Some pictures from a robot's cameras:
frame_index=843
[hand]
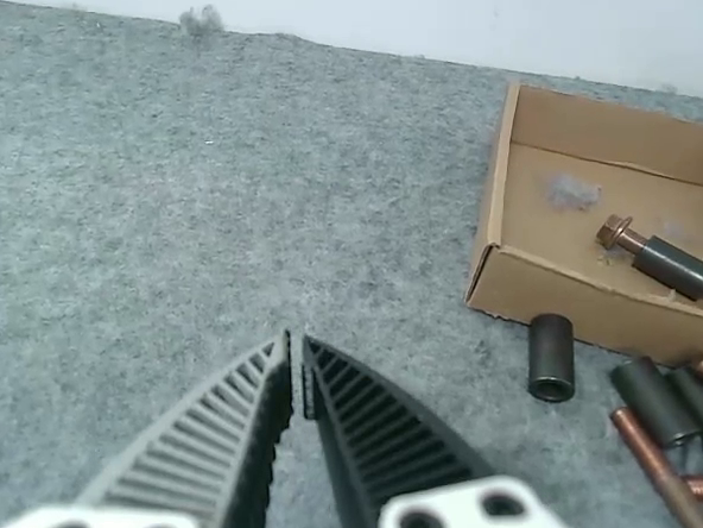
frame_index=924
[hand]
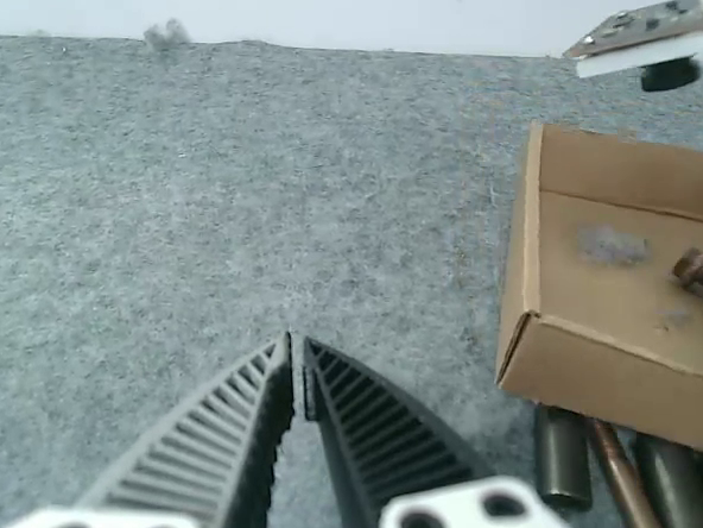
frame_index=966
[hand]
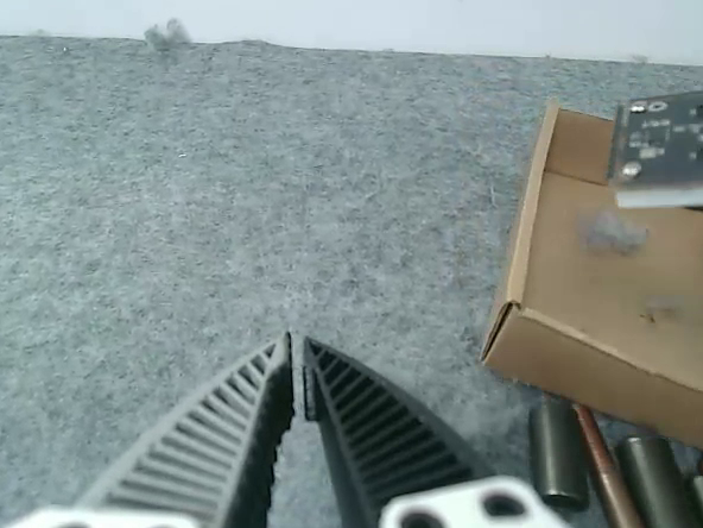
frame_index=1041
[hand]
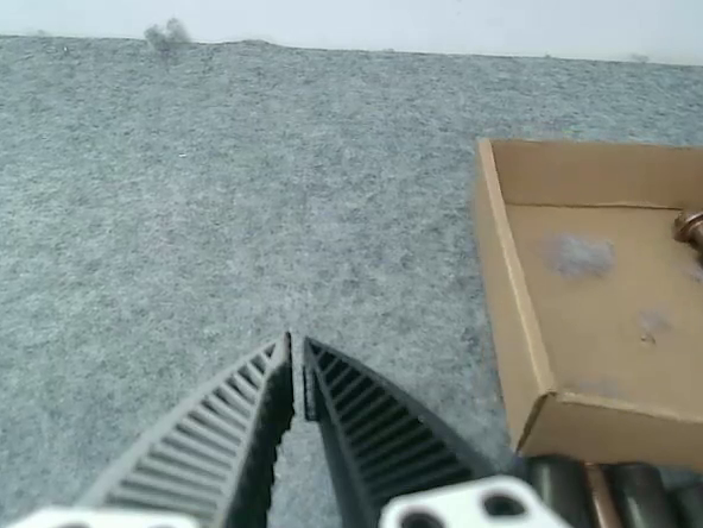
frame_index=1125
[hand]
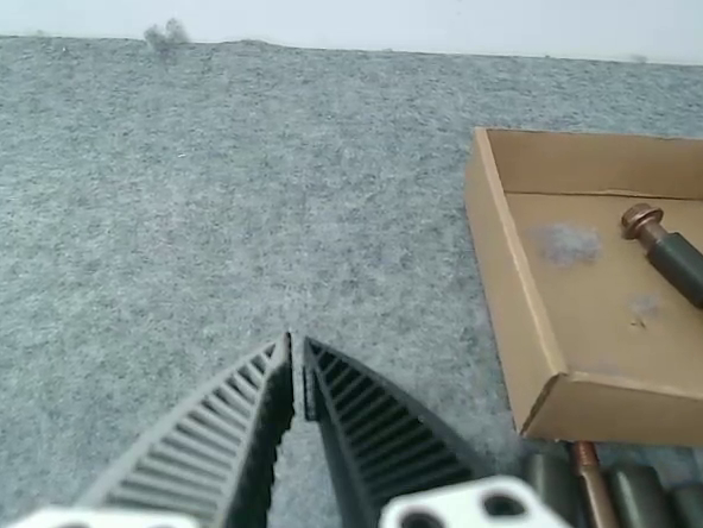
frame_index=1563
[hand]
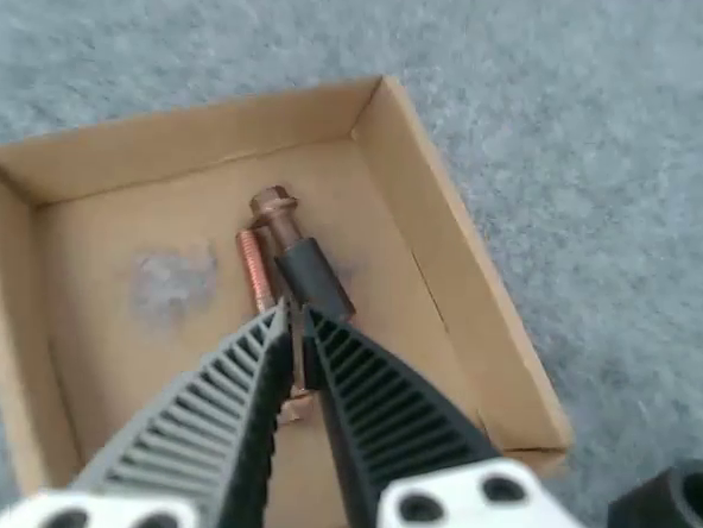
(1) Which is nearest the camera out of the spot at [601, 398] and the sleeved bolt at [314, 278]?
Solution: I'd say the sleeved bolt at [314, 278].
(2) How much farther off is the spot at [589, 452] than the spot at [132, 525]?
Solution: Estimated 13.0 cm.
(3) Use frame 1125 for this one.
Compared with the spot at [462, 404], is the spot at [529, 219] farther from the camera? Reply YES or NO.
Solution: YES
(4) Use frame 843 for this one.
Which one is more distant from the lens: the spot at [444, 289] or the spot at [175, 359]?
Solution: My answer is the spot at [444, 289].
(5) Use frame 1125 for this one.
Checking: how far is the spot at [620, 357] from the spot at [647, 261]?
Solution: About 6.5 cm, straight-line.
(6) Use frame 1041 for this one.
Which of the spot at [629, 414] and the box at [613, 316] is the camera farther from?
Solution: It's the box at [613, 316].
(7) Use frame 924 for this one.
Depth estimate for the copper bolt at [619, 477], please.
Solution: The camera is 17.8 cm from the copper bolt at [619, 477].
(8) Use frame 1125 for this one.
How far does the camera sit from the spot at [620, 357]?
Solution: Roughly 22.4 cm from the viewpoint.
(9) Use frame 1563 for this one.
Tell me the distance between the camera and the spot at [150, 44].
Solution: 19.5 cm from the camera.
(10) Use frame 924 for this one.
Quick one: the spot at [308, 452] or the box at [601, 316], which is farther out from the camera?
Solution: The box at [601, 316] is further.
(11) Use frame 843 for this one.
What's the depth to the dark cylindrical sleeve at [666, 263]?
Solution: Maybe 25.8 cm.
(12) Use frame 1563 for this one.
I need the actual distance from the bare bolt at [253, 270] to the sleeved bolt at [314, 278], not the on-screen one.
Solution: I'd say 2.3 cm.
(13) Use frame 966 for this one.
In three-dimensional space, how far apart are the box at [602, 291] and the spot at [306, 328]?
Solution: approx 13.2 cm
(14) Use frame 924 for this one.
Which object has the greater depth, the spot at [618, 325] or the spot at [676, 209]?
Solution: My answer is the spot at [676, 209].
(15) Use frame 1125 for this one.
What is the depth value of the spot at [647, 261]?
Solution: Roughly 26.3 cm from the viewpoint.
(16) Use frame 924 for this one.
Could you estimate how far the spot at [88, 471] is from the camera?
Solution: The camera is 18.2 cm from the spot at [88, 471].
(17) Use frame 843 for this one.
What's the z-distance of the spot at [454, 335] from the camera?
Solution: It's about 23.2 cm away.
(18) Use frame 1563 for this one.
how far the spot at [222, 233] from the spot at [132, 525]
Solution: Straight line: 12.9 cm.
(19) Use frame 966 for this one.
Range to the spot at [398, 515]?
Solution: Somewhere near 7.4 cm.
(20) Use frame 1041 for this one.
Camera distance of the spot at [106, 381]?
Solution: Estimated at 20.1 cm.
